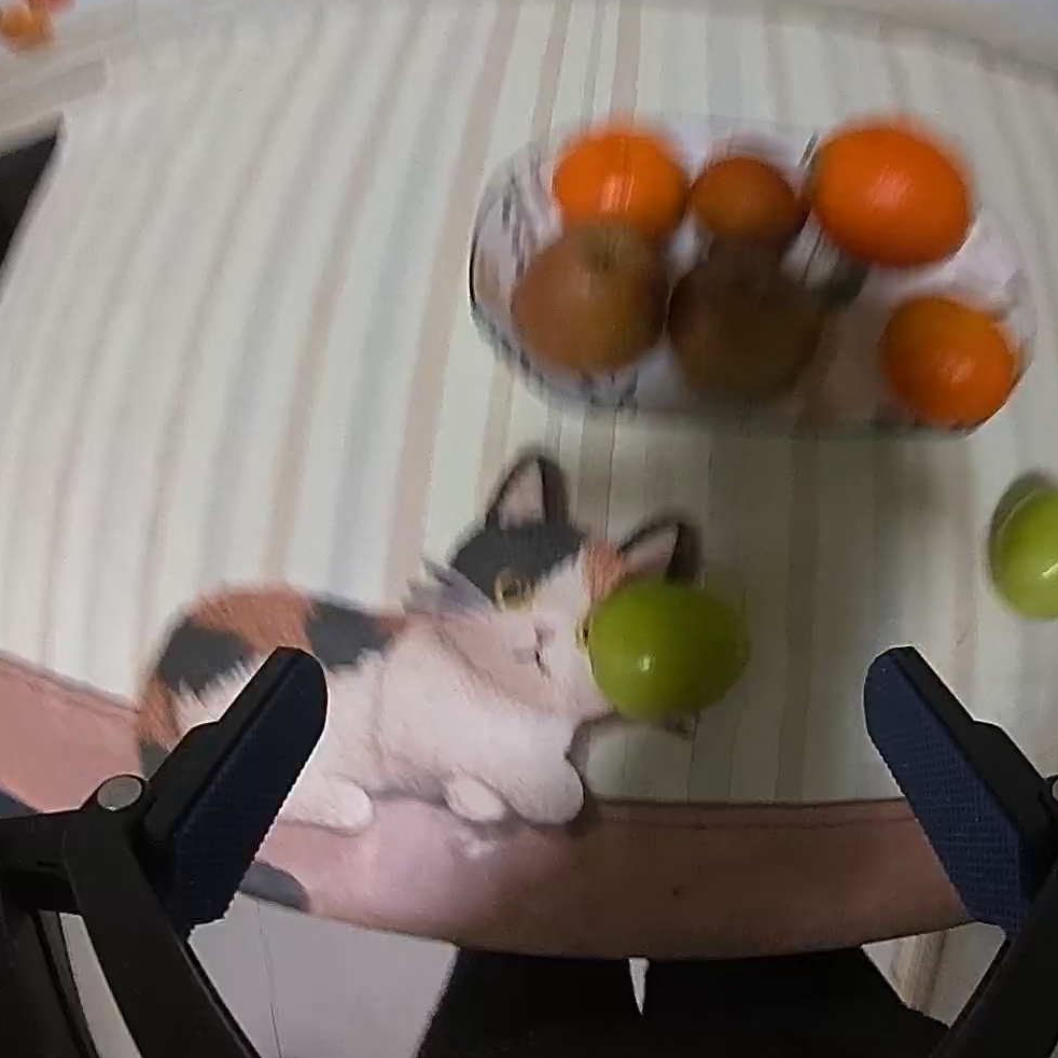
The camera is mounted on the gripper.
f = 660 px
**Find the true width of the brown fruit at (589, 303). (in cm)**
6.1 centimetres

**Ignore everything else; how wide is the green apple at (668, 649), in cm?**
6.0 centimetres

